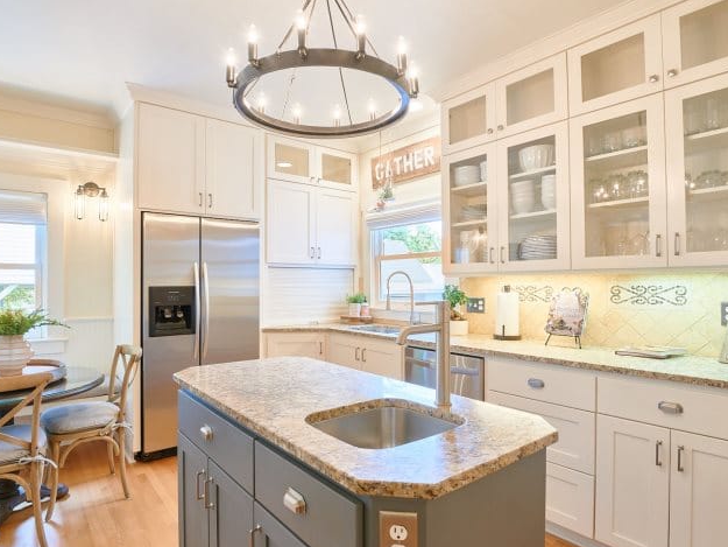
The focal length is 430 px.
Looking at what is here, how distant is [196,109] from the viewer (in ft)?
11.0

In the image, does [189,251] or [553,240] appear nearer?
[553,240]

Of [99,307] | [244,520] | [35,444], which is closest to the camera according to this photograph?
[244,520]

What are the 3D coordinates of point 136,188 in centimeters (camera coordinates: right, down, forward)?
(-168, -63, 308)

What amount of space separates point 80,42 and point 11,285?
2.07m

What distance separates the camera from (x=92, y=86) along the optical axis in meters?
3.09

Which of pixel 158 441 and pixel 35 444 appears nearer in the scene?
pixel 35 444

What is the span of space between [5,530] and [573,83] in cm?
400

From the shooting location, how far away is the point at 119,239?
11.5ft

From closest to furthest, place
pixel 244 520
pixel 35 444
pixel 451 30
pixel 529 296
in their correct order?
1. pixel 244 520
2. pixel 35 444
3. pixel 451 30
4. pixel 529 296

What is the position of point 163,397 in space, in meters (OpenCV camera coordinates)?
(-1.53, 0.94, 3.15)

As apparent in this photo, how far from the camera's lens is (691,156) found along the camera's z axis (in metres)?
2.15

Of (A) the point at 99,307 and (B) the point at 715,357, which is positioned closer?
(B) the point at 715,357

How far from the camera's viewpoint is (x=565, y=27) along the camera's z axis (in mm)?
2513

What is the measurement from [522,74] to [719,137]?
3.65ft

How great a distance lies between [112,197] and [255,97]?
5.29 feet

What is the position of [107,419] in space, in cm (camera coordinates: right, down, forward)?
(-156, 89, 250)

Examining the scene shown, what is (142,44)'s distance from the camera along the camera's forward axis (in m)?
2.55

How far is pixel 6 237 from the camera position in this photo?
3.34 m

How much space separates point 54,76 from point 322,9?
2075 millimetres

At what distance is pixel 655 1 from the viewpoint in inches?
87.2

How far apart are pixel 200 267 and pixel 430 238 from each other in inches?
79.5

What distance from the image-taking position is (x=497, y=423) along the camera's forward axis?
1236 mm
